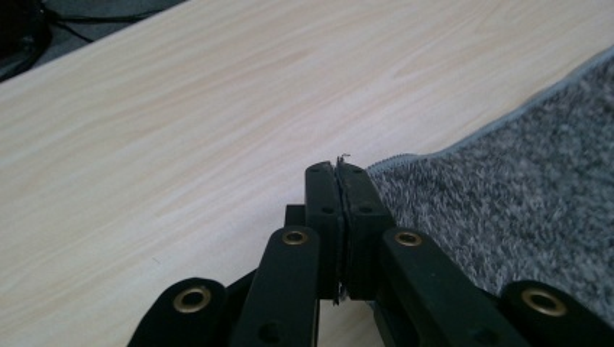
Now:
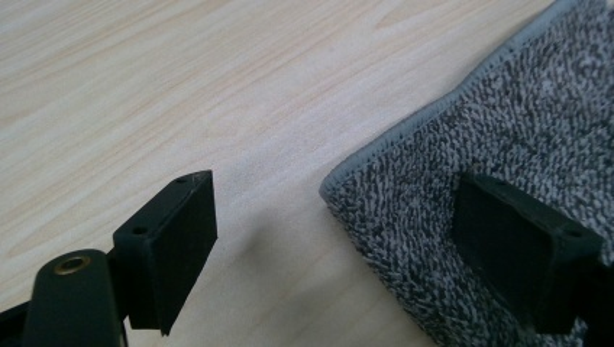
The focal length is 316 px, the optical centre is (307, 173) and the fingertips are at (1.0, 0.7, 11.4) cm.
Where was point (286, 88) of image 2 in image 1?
[340, 112]
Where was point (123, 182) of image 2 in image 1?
[236, 168]
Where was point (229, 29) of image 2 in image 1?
[299, 76]
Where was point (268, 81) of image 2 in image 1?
[328, 107]
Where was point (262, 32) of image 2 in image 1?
[322, 78]
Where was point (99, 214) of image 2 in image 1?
[220, 188]
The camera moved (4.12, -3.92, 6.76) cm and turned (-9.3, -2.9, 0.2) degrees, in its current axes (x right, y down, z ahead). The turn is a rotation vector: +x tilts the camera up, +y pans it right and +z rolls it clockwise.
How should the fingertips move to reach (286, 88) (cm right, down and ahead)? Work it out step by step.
Same point in image 1: (340, 112)
Lens distortion: small
Corrected for the turn = (340, 112) rotated by (9.3, 2.9, -0.2) degrees = (358, 56)
Parallax in x = 358 - 286 = 72 px
Pixels from centre = 358 - 307 = 51 px
Depth = (focal length * move right - pixels from centre * move ahead) / parallax = (316 * 4.12 - 51 * 6.76) / 72 = (1301.92 - 344.76) / 72 = 957.16 / 72 = 13.3 cm
Right of the camera = (x - centre x) * depth / focal length = (286 - 307) * 13.3 / 316 = -0.9 cm
Down from the camera = (y - centre y) * depth / focal length = (88 - 173) * 13.3 / 316 = -3.6 cm
From the fingertips = (right, down, depth) - fingertips = (-0.9, -3.6, 13.3) - (1.0, 0.7, 11.4) = (-1.9, -4.3, 1.9) cm
If I closed now, would that point be between the fingertips? no
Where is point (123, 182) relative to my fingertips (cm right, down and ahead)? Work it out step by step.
Same point in image 1: (236, 168)
Lens distortion: small
Corrected for the turn = (236, 168) rotated by (9.3, 2.9, -0.2) degrees = (252, 117)
Parallax in x = 252 - 123 = 129 px
Pixels from centre = 252 - 307 = -55 px
Depth = (focal length * move right - pixels from centre * move ahead) / parallax = (316 * 4.12 - (-55) * 6.76) / 129 = (1301.92 - (-371.8)) / 129 = 1673.72 / 129 = 13.0 cm
Right of the camera = (x - centre x) * depth / focal length = (123 - 307) * 13.0 / 316 = -7.6 cm
Down from the camera = (y - centre y) * depth / focal length = (182 - 173) * 13.0 / 316 = 0.4 cm
From the fingertips = (right, down, depth) - fingertips = (-7.6, 0.4, 13.0) - (1.0, 0.7, 11.4) = (-8.6, -0.3, 1.6) cm
If I closed now, would that point be between the fingertips? no
